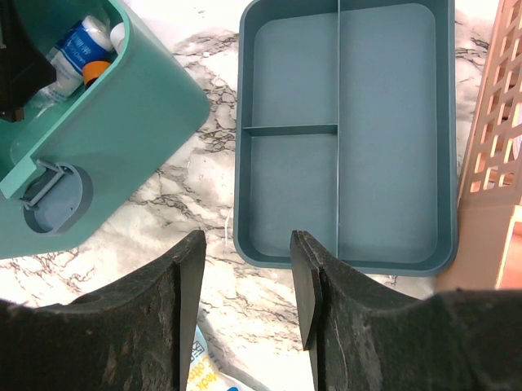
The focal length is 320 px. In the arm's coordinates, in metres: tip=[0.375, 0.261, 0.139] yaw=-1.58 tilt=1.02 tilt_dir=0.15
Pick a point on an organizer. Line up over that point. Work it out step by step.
Organizer: pixel (489, 122)
Where the gripper would land: (289, 235)
Gap right in the image ~ 0.141 m
Gap up in the image ~ 0.073 m
Image right, in the arm's axes = (cos(yaw), sin(yaw)) = (cos(-1.58), sin(-1.58)) = (-0.009, -1.000)
Image up, in the arm's axes = (-sin(yaw), cos(yaw)) = (1.000, -0.009)
Move = gap right * image right + gap up * image up = 0.141 * (-0.009, -1.000) + 0.073 * (1.000, -0.009) = (0.072, -0.142) m
Goal = tip + move = (0.375, 0.261) + (0.072, -0.142) = (0.447, 0.119) m
Distance to move = sqrt(0.072**2 + (-0.142)**2) = 0.159 m
Lined up to begin with (within 0.02 m)? 0.159 >= 0.02, so no
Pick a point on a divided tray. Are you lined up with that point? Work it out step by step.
Divided tray: pixel (391, 138)
Where the gripper would land: (289, 235)
Gap right in the image ~ 0.082 m
Gap up in the image ~ 0.074 m
Image right, in the arm's axes = (cos(yaw), sin(yaw)) = (cos(-1.58), sin(-1.58)) = (-0.009, -1.000)
Image up, in the arm's axes = (-sin(yaw), cos(yaw)) = (1.000, -0.009)
Move = gap right * image right + gap up * image up = 0.082 * (-0.009, -1.000) + 0.074 * (1.000, -0.009) = (0.073, -0.083) m
Goal = tip + move = (0.375, 0.261) + (0.073, -0.083) = (0.448, 0.178) m
Distance to move = sqrt(0.073**2 + (-0.083)**2) = 0.111 m
Lined up (within 0.02 m)? 0.111 >= 0.02, so no
